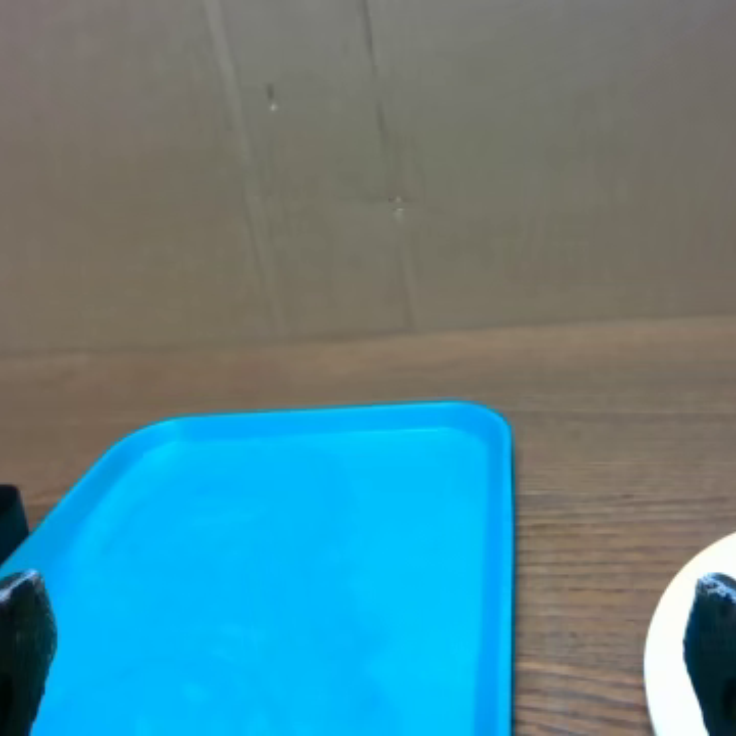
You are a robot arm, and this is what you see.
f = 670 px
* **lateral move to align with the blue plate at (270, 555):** 5.6 centimeters left
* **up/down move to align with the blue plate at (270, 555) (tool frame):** 18.7 centimeters down
